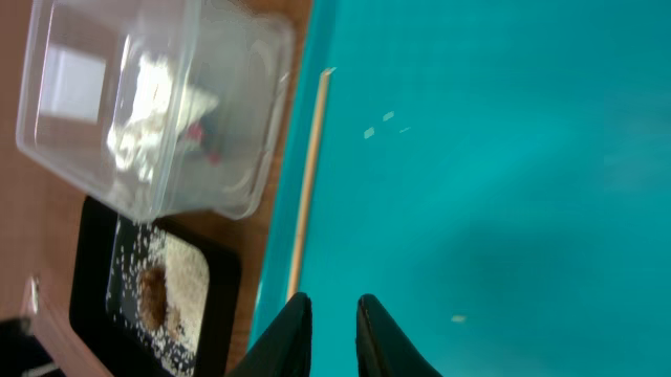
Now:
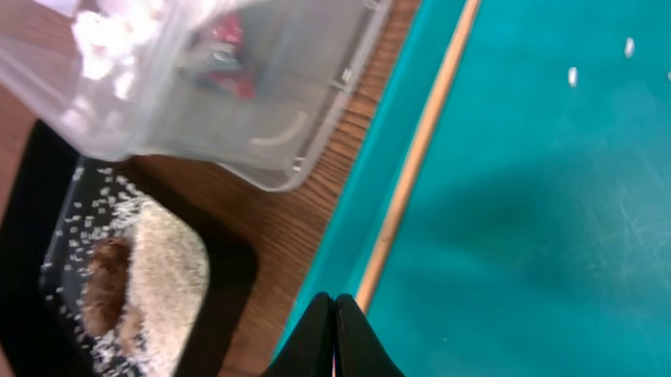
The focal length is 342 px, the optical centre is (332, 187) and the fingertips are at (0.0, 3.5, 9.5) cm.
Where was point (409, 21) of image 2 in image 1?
[292, 106]
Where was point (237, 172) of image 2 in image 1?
[218, 210]
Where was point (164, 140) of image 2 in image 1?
[174, 202]
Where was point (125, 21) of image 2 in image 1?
[137, 134]
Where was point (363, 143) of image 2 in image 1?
[279, 182]
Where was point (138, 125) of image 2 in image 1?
[159, 198]
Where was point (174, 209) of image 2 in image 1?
[186, 238]
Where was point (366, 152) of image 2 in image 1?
[281, 187]
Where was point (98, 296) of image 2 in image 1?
[148, 305]
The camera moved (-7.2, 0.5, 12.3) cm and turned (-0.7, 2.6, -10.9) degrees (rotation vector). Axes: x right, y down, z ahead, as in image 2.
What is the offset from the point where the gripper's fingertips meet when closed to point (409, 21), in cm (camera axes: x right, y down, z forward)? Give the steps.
Match in image 1: (292, 106)
Lens distortion: small
With the camera's turn undone = (292, 106) rotated by (0.7, -2.6, 10.9) degrees = (293, 94)
Parallax in x = 293 - 409 = -116 px
Pixels from centre = 293 - 332 = -39 px
Depth = (focal length * move right - pixels from centre * move ahead) / parallax = (342 * (-7.2) - (-39) * 12.3) / (-116) = (-2462.4 - (-479.7)) / (-116) = -1982.7 / (-116) = 17.1 cm
Right of the camera = (x - centre x) * depth / focal length = (409 - 332) * 17.1 / 342 = 3.9 cm
Down from the camera = (y - centre y) * depth / focal length = (21 - 187) * 17.1 / 342 = -8.3 cm
Offset = (right, down, depth) - fingertips = (3.9, -8.3, 17.1) - (0.0, 3.5, 9.5) = (3.9, -11.8, 7.6) cm
Between the fingers? no
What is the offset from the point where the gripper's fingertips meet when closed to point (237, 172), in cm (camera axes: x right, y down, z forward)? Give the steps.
Match in image 1: (218, 210)
Lens distortion: small
With the camera's turn undone = (218, 210) rotated by (0.7, -2.6, 10.9) degrees = (199, 182)
Parallax in x = 199 - 237 = -38 px
Pixels from centre = 199 - 332 = -133 px
Depth = (focal length * move right - pixels from centre * move ahead) / parallax = (342 * (-7.2) - (-133) * 12.3) / (-38) = (-2462.4 - (-1635.9)) / (-38) = -826.5 / (-38) = 21.8 cm
Right of the camera = (x - centre x) * depth / focal length = (237 - 332) * 21.8 / 342 = -6.1 cm
Down from the camera = (y - centre y) * depth / focal length = (172 - 187) * 21.8 / 342 = -1.0 cm
Offset = (right, down, depth) - fingertips = (-6.1, -1.0, 21.8) - (0.0, 3.5, 9.5) = (-6.1, -4.5, 12.3) cm
Between the fingers? no
